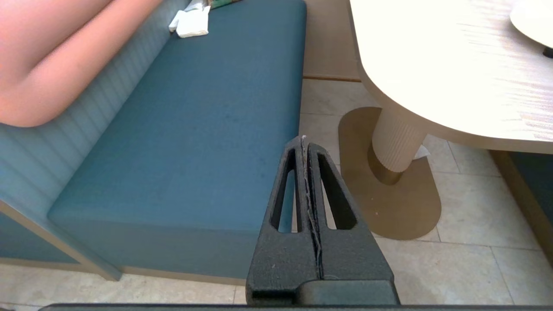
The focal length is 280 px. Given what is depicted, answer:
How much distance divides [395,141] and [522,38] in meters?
0.578

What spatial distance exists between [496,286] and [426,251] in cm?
24.0

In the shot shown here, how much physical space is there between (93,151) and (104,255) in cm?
30.6

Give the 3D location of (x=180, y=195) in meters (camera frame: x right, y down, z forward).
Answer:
(-0.210, 0.081, 0.622)

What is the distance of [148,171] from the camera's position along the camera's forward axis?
2.189 ft

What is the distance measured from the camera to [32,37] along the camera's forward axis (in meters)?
0.510

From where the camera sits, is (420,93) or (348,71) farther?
(348,71)

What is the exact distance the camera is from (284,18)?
3.890 feet

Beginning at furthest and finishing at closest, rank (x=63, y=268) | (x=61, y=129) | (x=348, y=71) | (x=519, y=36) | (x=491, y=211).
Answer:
(x=348, y=71) > (x=491, y=211) > (x=63, y=268) > (x=61, y=129) > (x=519, y=36)

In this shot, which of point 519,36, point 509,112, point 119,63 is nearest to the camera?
point 509,112

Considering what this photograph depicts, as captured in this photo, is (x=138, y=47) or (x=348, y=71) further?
(x=348, y=71)

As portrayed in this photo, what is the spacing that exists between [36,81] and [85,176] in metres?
0.233

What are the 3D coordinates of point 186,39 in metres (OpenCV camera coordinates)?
(-0.345, -0.456, 1.081)

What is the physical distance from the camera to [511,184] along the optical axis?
4.104 feet

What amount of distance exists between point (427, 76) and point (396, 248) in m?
0.855

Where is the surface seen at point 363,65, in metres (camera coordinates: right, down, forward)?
(0.130, -0.140, 0.424)

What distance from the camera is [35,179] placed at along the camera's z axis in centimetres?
57.5

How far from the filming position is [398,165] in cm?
112.6

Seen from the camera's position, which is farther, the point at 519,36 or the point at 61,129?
the point at 61,129

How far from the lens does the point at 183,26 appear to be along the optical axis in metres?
1.128

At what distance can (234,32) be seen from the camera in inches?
43.73

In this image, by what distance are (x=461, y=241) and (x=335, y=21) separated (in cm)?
117.1

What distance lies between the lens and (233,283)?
35.71 inches
